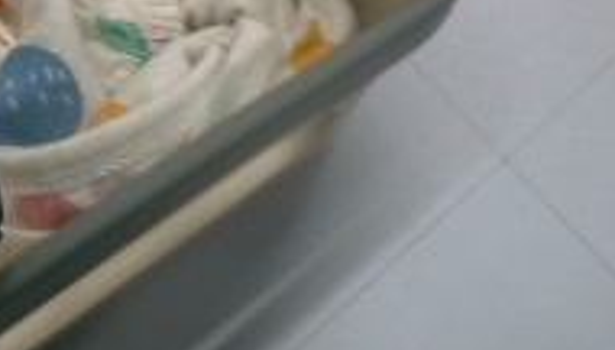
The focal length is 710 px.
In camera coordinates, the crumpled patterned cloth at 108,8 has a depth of 16 centimeters.
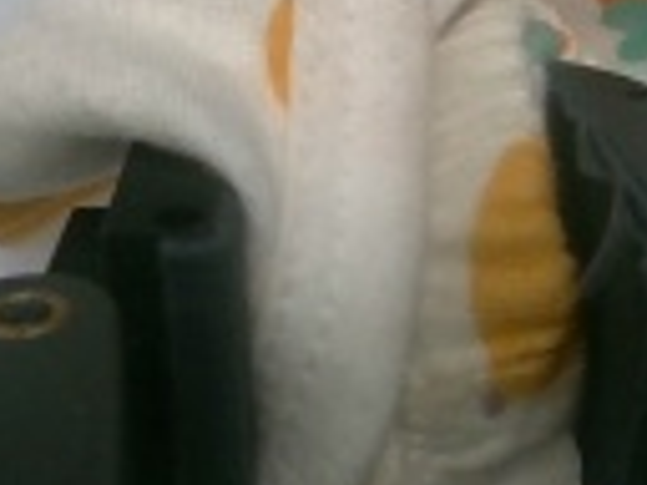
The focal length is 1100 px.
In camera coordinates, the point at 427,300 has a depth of 10 centimeters.
